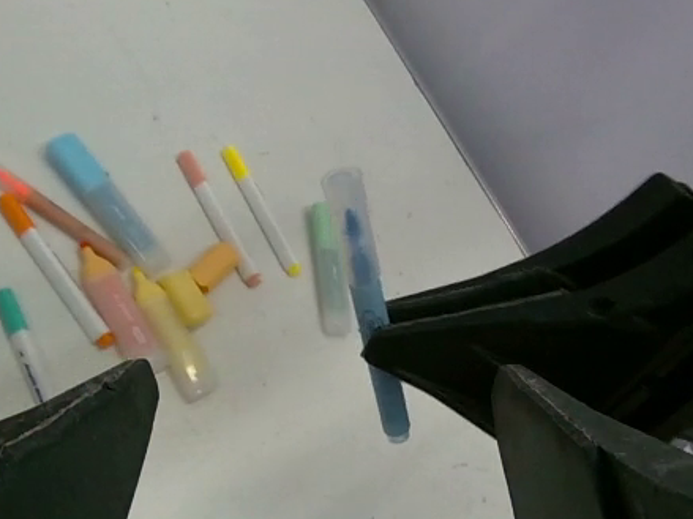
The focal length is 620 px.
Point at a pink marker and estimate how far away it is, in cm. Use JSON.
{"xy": [104, 286], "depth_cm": 41.9}
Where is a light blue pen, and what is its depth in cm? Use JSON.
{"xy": [392, 395], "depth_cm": 23.6}
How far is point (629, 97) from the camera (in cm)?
60.9
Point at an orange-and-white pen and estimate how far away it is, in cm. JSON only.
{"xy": [10, 207], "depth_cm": 40.9}
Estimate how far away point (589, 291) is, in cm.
20.6
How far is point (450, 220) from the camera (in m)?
0.646
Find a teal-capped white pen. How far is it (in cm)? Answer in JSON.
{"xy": [5, 302], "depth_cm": 38.7}
